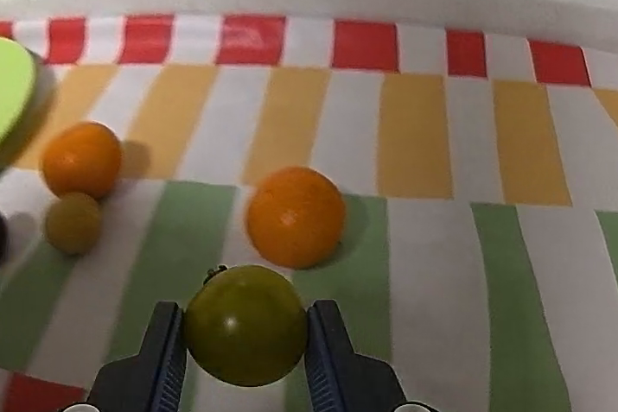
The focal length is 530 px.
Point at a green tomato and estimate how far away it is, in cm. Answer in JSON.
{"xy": [244, 326], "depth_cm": 11.0}
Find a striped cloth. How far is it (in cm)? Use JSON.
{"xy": [570, 251], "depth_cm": 20.5}
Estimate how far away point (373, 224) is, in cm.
23.0
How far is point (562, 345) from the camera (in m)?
0.173
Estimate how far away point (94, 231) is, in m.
0.226
